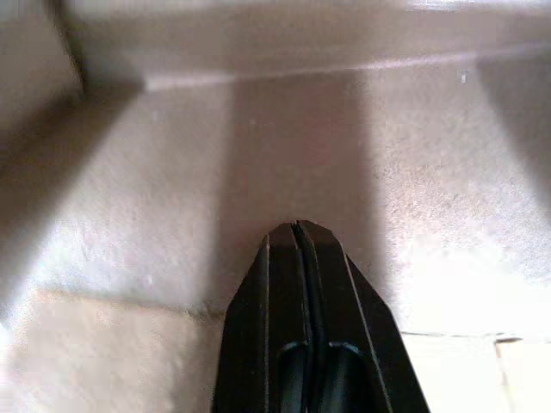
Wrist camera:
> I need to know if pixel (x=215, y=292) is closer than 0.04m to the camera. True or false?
false
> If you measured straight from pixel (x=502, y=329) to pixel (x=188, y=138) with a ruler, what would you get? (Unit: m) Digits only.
0.111
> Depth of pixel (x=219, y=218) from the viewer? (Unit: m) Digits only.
0.106
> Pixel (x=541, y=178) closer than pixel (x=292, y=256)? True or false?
false
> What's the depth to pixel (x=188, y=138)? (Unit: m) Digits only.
0.125
